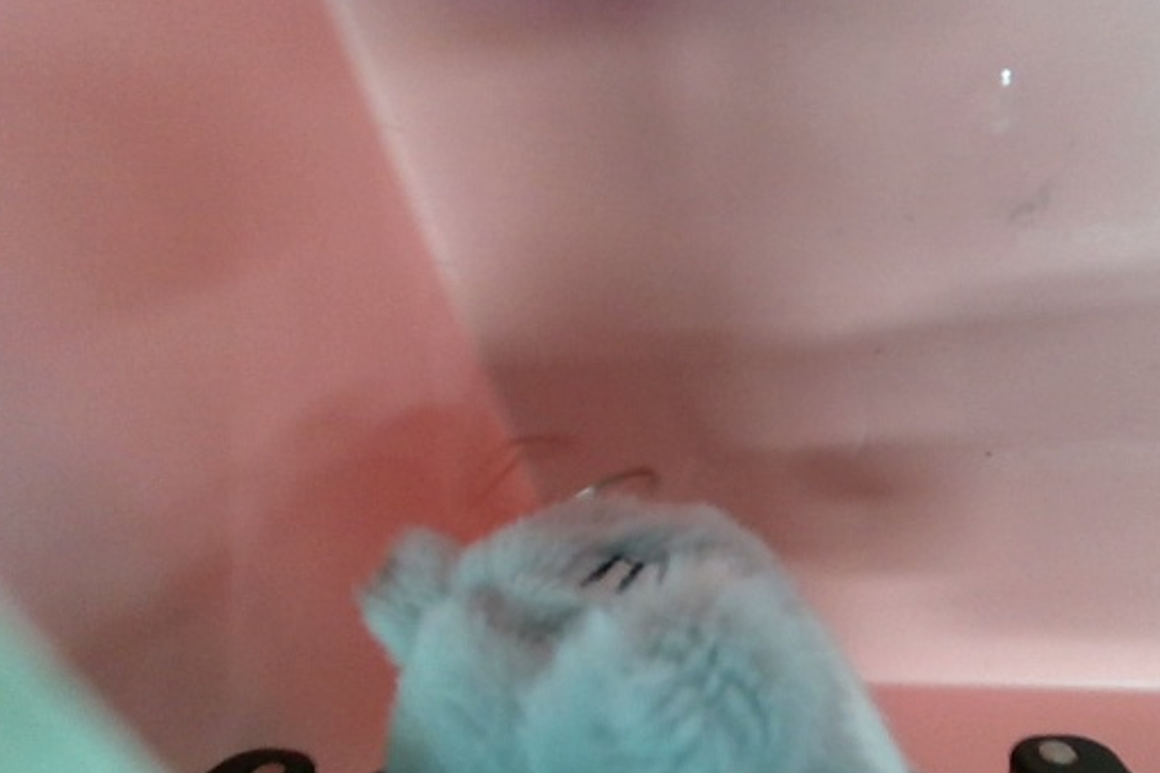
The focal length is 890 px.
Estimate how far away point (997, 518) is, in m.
0.19
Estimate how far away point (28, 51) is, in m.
0.11
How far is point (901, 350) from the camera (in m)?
0.17
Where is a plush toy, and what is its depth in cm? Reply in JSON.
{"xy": [634, 742], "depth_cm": 9.3}
